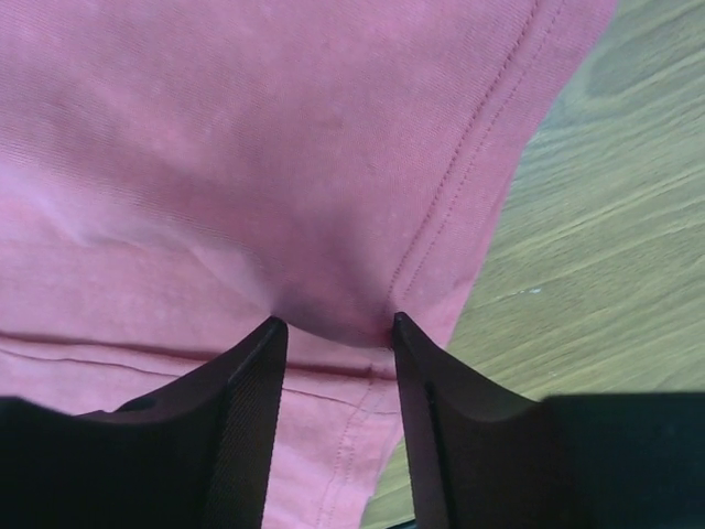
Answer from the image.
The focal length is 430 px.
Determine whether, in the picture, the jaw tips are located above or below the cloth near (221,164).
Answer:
Below
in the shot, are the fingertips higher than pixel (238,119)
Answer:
Nope
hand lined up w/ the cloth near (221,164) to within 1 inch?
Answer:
Nope
